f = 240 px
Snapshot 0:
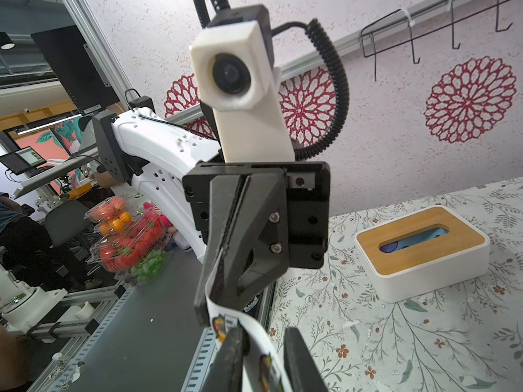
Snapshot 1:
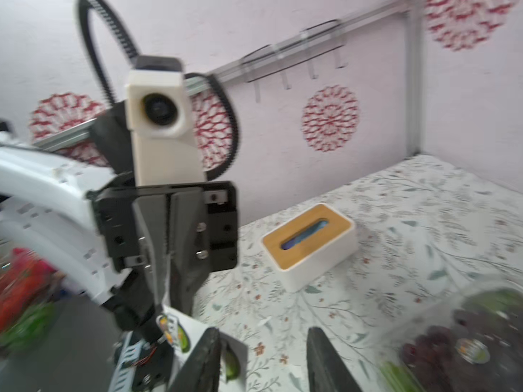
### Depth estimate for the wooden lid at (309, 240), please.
I'd say 19.1 inches.

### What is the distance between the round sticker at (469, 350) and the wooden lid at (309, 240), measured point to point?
The distance is about 10.9 inches.

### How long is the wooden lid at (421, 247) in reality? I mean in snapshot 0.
It's 6.7 inches long.

